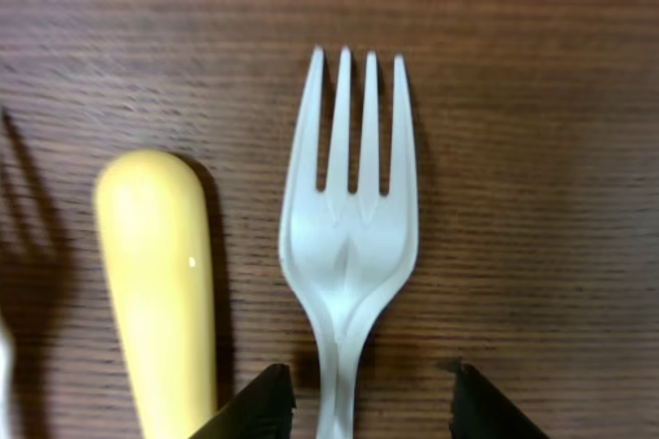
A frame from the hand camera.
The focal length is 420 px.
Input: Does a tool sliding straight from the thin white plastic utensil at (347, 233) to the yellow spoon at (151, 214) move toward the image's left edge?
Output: yes
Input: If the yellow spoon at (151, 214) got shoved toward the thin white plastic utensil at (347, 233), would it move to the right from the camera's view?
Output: yes
